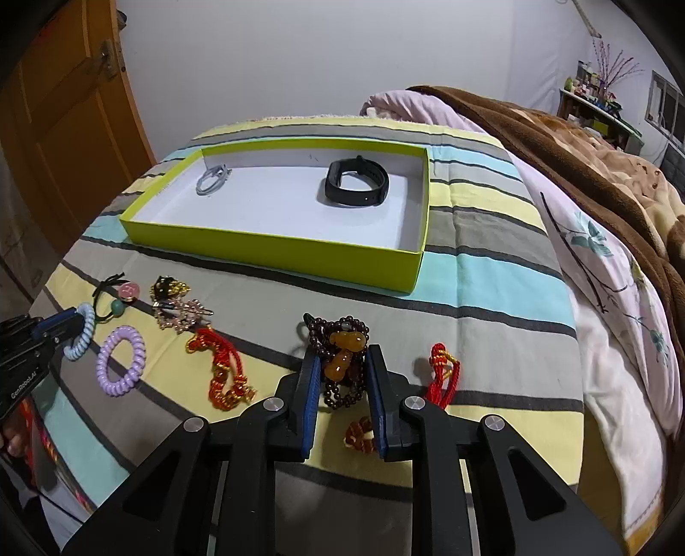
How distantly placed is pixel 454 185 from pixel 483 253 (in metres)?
0.10

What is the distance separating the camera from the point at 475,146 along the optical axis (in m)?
0.30

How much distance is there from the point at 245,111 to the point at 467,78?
4.126ft

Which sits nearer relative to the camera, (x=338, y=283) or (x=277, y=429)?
(x=277, y=429)

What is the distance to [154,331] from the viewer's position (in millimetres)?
149

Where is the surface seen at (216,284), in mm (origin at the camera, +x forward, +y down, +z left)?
(171, -2, 87)

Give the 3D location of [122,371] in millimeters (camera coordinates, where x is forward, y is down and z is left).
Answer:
(128, 58, 151)

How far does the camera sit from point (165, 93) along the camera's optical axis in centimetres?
79.9

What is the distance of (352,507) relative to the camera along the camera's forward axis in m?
0.09

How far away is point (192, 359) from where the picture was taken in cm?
13.6

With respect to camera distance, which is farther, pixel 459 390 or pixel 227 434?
pixel 459 390

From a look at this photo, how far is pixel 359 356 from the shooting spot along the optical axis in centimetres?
11.7

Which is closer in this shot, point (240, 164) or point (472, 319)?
point (472, 319)

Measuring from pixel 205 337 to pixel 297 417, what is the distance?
0.292 feet

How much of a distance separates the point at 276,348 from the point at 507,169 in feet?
1.07

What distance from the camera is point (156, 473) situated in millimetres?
43

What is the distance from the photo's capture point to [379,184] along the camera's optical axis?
0.737 feet
